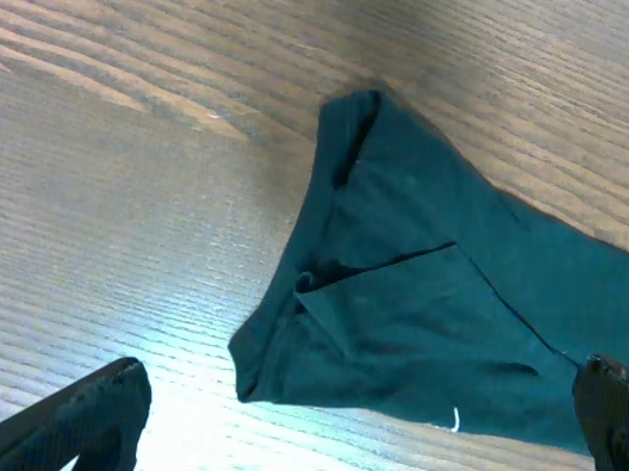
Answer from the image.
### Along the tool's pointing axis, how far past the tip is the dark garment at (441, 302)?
168 mm

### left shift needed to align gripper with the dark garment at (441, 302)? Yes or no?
No

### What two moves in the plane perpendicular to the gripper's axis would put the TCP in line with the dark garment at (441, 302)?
Right by 50 mm, down by 104 mm

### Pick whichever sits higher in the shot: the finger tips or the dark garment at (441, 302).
The dark garment at (441, 302)

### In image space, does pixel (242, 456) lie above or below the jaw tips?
Below

